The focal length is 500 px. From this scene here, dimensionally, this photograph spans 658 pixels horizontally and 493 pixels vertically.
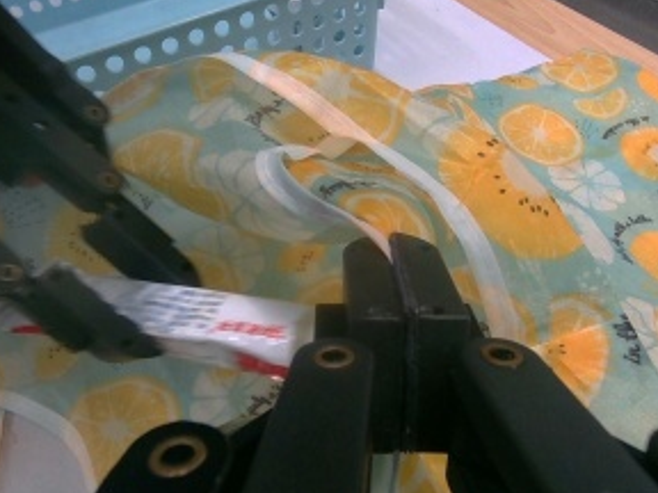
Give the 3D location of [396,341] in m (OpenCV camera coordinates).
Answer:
(0.011, 0.015, 0.080)

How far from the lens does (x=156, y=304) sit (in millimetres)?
152

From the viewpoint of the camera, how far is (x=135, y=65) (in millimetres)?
262

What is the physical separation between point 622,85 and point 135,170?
304 millimetres

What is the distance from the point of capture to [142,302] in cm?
15.4

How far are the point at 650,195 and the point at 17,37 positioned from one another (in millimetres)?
294

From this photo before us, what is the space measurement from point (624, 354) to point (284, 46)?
0.797 ft

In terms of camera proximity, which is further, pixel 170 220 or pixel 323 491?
pixel 170 220

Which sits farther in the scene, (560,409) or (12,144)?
(12,144)

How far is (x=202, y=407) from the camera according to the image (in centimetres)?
21.6

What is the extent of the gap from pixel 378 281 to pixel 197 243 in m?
0.121

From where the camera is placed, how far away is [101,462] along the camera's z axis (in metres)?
0.203

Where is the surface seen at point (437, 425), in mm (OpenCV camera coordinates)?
(18, 29, 80)

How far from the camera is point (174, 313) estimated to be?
14.8 cm

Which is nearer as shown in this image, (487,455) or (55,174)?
(487,455)

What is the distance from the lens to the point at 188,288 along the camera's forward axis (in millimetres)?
153

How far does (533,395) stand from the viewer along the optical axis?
2.48 inches
